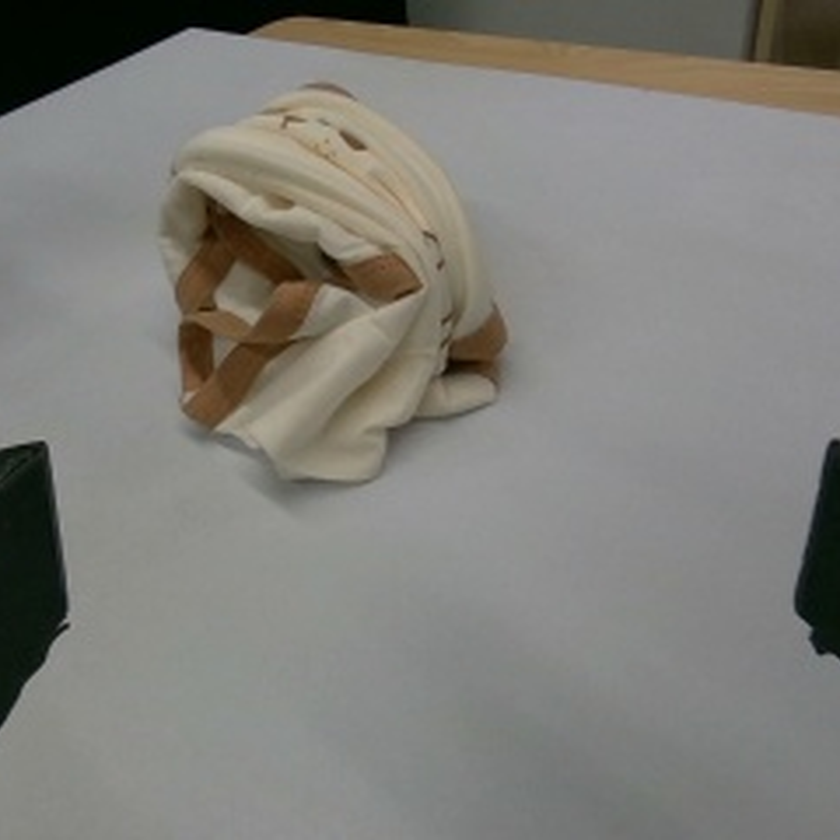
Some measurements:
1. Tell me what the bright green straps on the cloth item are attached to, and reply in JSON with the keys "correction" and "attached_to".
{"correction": "The straps are brown, not bright green.", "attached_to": "a cream-coloured fabric item that looks like a bag"}
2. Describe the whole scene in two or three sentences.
A crumpled cream fabric item with brown trim and straps, which looks like a soft bag, sits on a table covered in a plain pale grey or white sheet. Dark gripper fingers show at the left and right edges of the view. A strip of light wood is visible along the far side, with a dark area at the upper left.
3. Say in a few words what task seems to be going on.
Probably picking up or handling a soft cloth bag.
4. At what distance from the camera does the object at (320, 278) appear? Answer in a sentence.
Seen from the camera, the object at (320, 278) lies at a depth of 23.2 centimeters.
5. Grasp planning: width of the object at (320, 278)? Answer in a sentence.
The real width of the object at (320, 278) is roughly 9.6 centimeters.
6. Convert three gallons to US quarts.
Three US gallons is 12 quarts.
